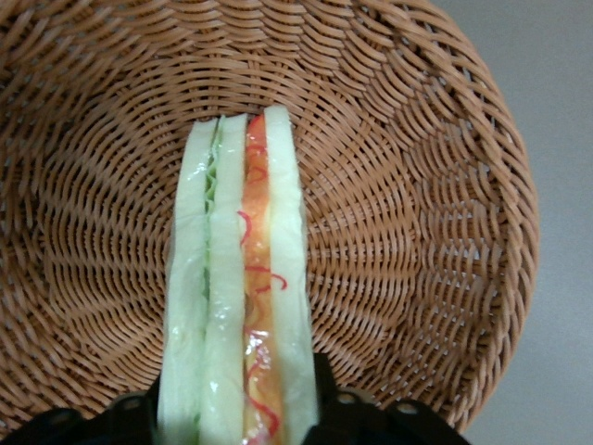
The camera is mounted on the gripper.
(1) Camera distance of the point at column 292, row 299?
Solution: About 5.3 in.
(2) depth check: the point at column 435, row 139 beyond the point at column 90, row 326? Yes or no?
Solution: No.
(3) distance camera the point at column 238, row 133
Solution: About 6.5 in.
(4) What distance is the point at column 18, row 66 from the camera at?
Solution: About 6.1 in.
